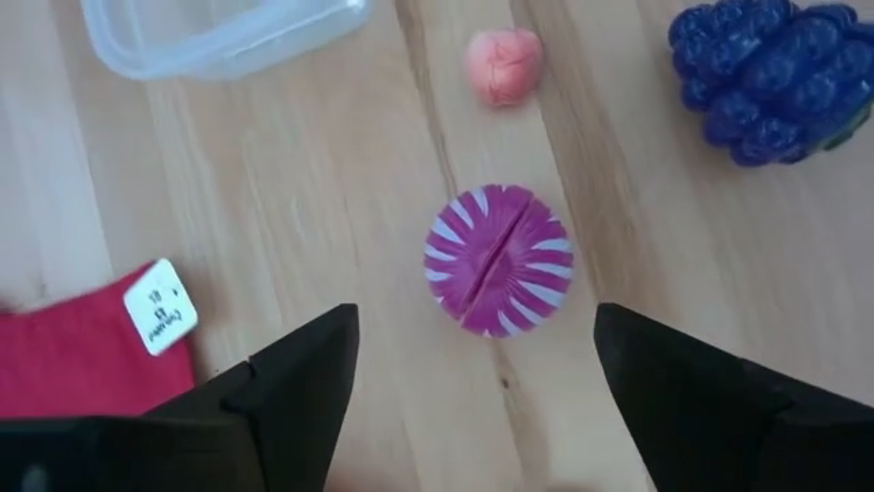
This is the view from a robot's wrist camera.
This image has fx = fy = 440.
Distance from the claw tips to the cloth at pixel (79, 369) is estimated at 0.238 metres.
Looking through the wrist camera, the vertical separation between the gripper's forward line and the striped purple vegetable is 0.005 metres up.
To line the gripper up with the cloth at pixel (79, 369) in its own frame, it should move 0.201 metres left and 0.083 metres down.
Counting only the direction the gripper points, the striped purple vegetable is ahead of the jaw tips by 0.039 metres.
